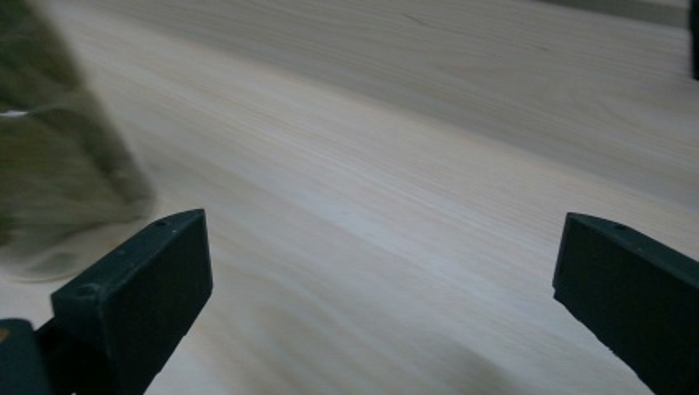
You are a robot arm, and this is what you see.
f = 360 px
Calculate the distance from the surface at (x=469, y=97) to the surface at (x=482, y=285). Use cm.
11.6
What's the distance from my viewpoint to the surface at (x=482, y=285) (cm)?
13.0
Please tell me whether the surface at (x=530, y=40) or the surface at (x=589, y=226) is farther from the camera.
surface at (x=530, y=40)
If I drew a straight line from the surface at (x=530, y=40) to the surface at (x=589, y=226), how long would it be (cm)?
21.6
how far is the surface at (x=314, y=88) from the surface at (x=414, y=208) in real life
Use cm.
10.2
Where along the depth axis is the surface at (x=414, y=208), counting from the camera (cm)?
15.3
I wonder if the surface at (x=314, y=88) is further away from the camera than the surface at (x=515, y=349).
Yep.
